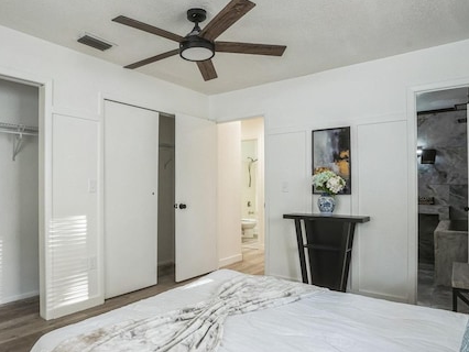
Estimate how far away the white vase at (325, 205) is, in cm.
375.2
